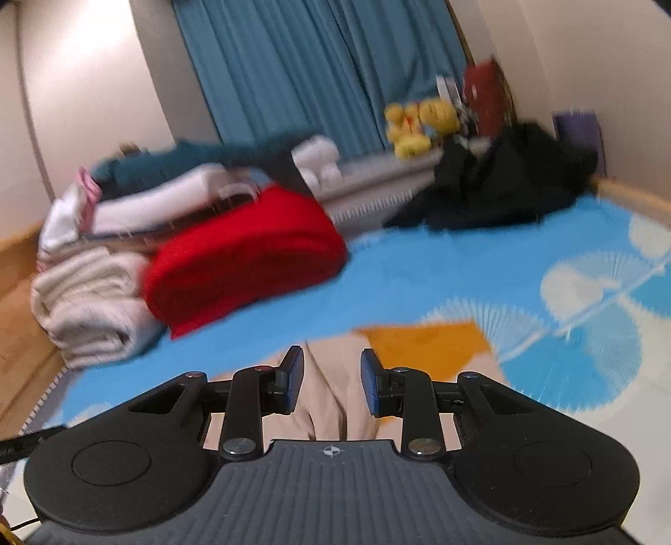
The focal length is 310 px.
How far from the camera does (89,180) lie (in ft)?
2.670

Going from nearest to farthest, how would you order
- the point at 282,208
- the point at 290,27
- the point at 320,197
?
the point at 282,208 < the point at 320,197 < the point at 290,27

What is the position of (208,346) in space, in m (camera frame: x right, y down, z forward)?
(-0.327, 0.164, 0.759)

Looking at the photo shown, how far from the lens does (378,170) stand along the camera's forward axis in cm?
124.3

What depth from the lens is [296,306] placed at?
0.783 meters

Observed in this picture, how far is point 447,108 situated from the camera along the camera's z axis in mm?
1180

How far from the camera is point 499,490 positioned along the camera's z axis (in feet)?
0.133

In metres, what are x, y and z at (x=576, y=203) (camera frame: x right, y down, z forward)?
(0.687, -0.225, 0.675)

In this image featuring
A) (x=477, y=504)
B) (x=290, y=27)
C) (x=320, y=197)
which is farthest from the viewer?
(x=290, y=27)

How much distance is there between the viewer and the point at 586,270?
0.467 metres

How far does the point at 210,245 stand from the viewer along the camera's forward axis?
0.748 meters

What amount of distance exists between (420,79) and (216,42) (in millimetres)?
1339

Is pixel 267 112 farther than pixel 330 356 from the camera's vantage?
Yes

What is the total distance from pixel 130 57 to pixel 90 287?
104.3 centimetres

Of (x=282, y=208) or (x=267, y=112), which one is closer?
(x=282, y=208)

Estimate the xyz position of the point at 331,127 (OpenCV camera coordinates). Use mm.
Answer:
(-16, -952, 1757)

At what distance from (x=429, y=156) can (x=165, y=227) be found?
1.030m

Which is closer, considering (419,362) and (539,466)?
(539,466)

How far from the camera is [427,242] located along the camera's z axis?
830 millimetres

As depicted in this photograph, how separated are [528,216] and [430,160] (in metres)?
0.586

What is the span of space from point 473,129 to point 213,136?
1.452 m

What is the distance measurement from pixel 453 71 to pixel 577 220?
1.495 metres

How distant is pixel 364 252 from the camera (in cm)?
92.2
